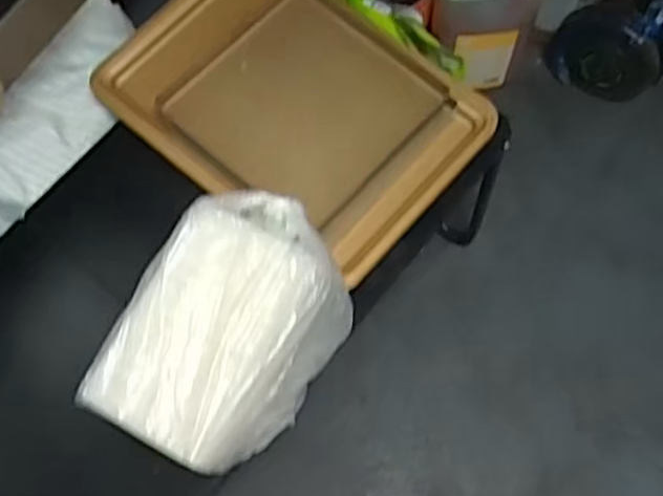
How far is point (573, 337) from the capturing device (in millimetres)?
1437

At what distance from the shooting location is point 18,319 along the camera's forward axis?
98.3cm

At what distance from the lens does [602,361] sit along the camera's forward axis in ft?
4.673

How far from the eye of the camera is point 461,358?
4.505ft

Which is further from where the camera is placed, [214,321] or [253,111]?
[253,111]

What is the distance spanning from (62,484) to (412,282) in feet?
2.458

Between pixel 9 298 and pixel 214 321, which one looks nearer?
pixel 214 321

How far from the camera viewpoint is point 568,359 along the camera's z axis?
1420mm

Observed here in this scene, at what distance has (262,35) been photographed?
1.096m

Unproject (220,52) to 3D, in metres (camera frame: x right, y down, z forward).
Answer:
(-0.157, -0.276, 1.085)

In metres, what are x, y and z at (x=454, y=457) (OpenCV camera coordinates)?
(0.220, 0.374, 1.318)

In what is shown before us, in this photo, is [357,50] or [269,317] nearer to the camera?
[269,317]

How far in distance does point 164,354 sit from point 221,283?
99 millimetres

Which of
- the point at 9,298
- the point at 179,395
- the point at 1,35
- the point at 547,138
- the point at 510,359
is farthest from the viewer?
the point at 547,138

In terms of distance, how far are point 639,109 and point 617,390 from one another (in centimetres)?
61.4

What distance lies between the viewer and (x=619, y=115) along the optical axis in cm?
161.3

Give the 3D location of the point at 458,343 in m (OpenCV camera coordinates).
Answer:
(0.236, 0.178, 1.383)

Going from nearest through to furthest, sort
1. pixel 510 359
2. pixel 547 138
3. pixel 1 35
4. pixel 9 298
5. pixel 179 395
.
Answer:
pixel 179 395
pixel 1 35
pixel 9 298
pixel 510 359
pixel 547 138

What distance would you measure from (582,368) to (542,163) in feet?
1.416

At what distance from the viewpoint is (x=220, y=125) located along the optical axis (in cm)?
103.3

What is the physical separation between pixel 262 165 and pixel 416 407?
23.78 inches

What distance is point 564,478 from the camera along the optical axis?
1308 mm

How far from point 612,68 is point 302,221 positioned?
0.981m
